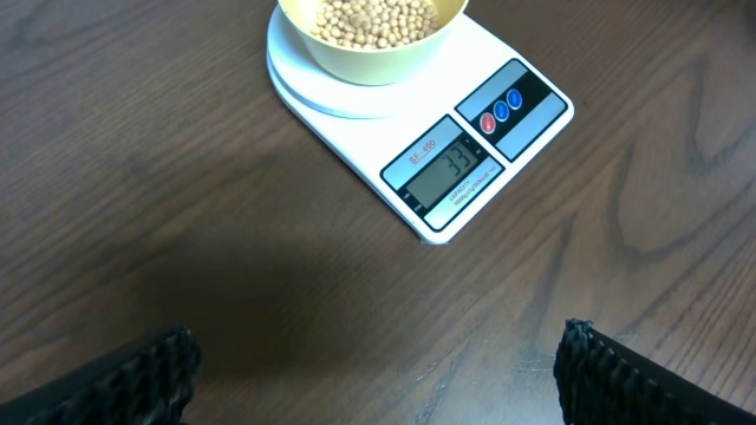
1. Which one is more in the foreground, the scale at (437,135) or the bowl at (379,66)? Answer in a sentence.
Of the scale at (437,135) and the bowl at (379,66), nearest the camera position is the bowl.
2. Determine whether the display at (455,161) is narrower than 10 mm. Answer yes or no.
No
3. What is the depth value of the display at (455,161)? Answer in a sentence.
The depth of the display at (455,161) is 255 mm.
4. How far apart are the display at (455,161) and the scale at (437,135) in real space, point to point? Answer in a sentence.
The distance of the display at (455,161) from the scale at (437,135) is about 22 mm.
